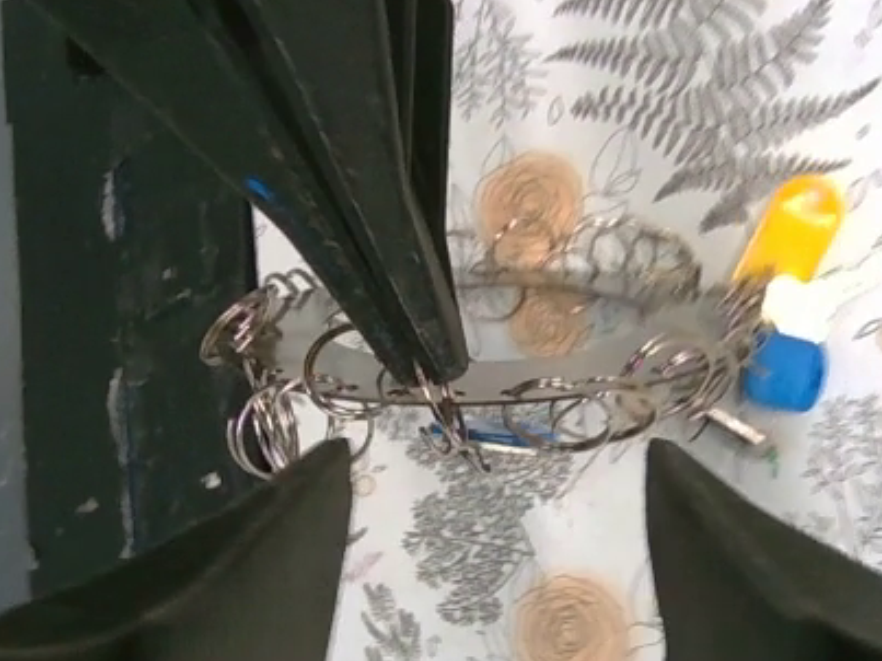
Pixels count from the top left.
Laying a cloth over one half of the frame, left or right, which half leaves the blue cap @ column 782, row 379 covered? Right.
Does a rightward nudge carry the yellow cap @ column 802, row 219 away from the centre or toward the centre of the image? Away from the centre.
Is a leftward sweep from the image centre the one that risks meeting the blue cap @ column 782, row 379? No.
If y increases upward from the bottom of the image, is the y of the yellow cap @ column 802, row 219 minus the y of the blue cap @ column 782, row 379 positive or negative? Positive.
